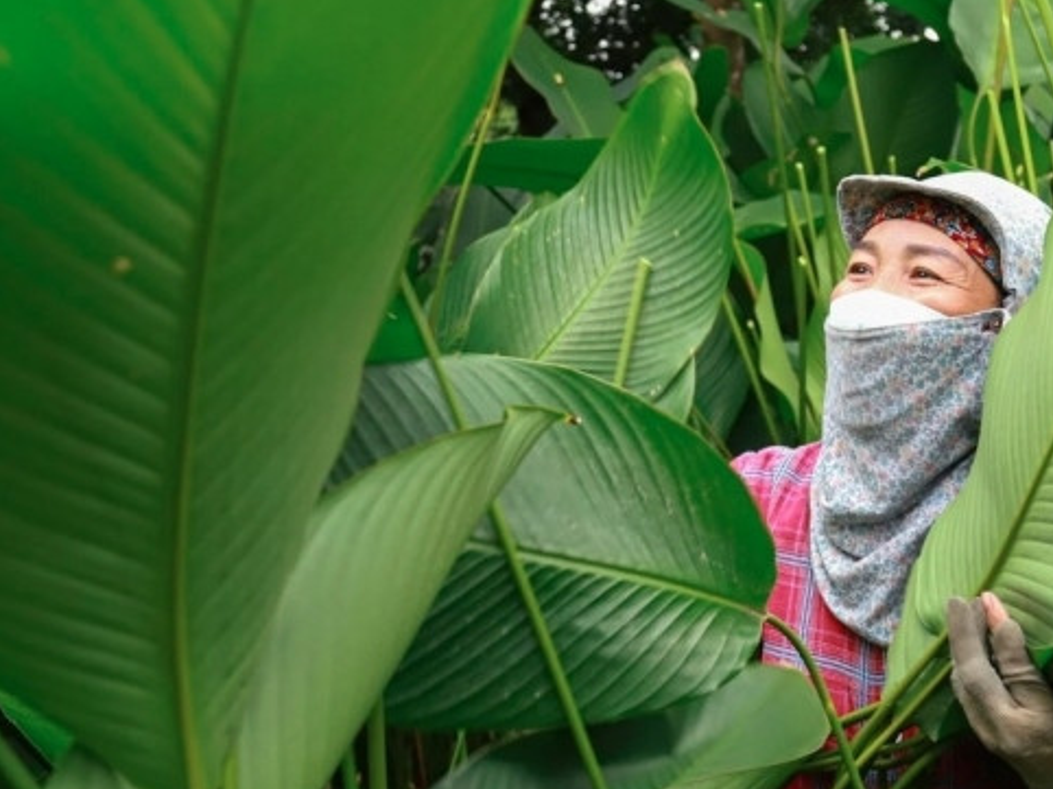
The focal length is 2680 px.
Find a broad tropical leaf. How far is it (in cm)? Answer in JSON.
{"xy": [582, 554], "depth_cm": 208.2}
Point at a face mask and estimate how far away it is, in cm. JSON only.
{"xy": [877, 311], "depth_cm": 309.9}
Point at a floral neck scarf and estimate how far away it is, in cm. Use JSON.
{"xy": [890, 457], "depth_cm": 310.8}
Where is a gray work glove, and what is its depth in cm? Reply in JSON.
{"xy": [1027, 711], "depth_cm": 248.1}
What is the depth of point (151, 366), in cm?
151.2
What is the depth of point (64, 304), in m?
1.473
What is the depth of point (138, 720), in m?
1.602
